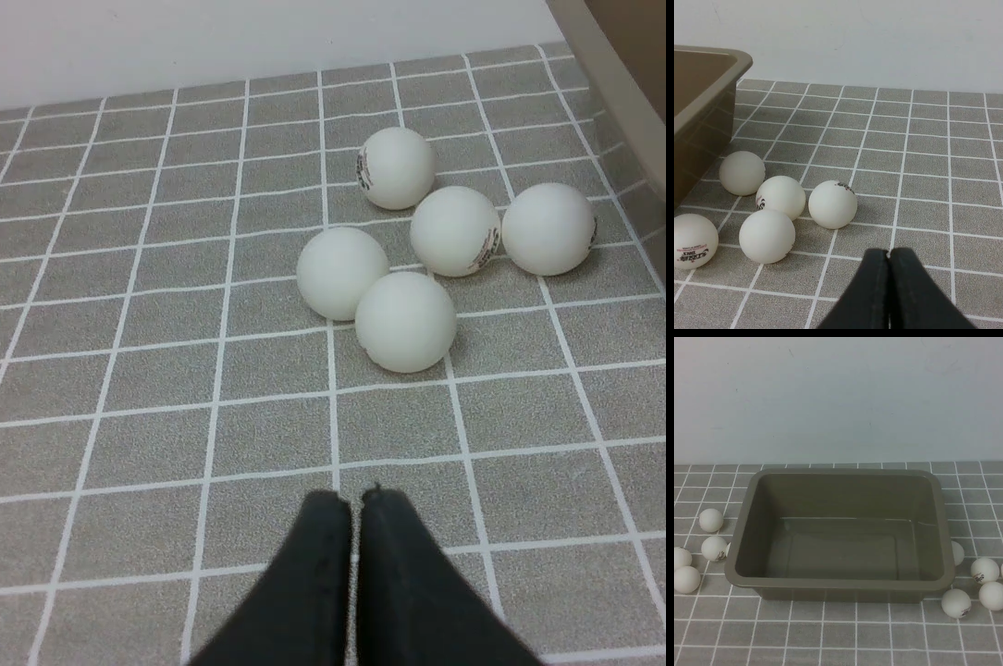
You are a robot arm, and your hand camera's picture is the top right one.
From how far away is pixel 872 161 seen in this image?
434 mm

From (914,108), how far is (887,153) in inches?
4.46

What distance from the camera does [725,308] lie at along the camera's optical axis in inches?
11.58

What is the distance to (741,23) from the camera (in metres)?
0.559

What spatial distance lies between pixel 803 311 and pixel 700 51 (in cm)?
28.6

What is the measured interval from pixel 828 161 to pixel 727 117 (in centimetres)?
11.2

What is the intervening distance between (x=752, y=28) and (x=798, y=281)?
1.225 ft

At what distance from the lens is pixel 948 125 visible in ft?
1.613

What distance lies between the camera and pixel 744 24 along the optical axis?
1.833 ft

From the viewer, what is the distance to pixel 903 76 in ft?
1.861

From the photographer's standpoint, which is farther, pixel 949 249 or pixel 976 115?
pixel 976 115

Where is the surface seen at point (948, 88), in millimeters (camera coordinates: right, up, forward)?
(152, 106, 566)

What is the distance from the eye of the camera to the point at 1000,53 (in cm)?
52.5

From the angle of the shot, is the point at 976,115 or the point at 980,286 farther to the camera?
the point at 976,115

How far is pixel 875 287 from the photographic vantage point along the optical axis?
0.298 ft

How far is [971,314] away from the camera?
0.916ft

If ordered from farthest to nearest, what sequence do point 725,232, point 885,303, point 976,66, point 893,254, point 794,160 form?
point 976,66 > point 794,160 > point 725,232 > point 893,254 > point 885,303

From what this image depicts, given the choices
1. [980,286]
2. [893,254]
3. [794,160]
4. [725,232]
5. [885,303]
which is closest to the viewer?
[885,303]

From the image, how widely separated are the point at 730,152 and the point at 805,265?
0.183 metres

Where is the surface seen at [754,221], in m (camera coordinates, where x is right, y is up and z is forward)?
(-0.062, -0.042, 0.311)

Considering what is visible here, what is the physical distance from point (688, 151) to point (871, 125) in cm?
21.1

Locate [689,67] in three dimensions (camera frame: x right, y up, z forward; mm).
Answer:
(-153, 100, 449)

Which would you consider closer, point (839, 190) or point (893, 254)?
point (893, 254)
